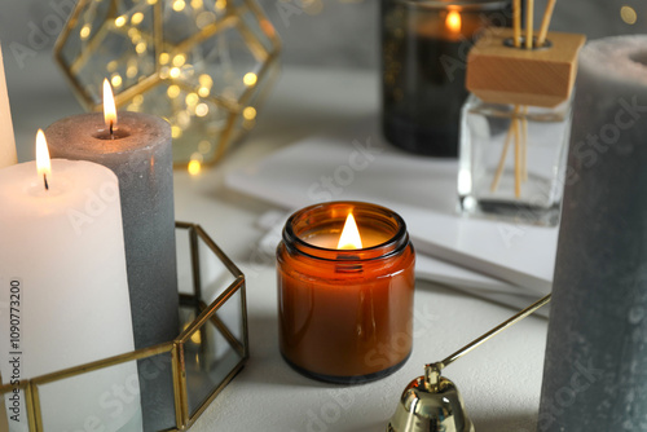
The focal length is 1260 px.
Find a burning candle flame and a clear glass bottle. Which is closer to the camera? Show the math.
Burning candle flame: pixel (43, 157), depth ≈ 60.5 cm
Clear glass bottle: pixel (513, 161), depth ≈ 84.3 cm
Comparison: 60.5 < 84.3
Closer: burning candle flame
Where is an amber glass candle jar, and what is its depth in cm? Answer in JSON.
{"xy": [346, 292], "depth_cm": 65.7}
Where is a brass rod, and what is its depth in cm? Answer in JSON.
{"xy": [494, 331], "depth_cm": 64.6}
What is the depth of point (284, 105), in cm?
105.5
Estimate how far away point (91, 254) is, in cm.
60.5
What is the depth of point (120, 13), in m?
0.883
